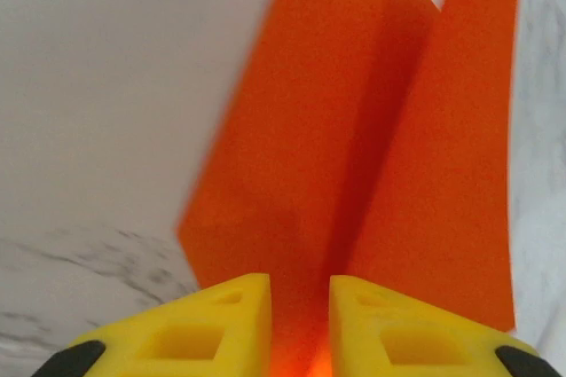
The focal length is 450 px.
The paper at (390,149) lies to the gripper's right.
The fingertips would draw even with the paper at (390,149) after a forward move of 81 mm.
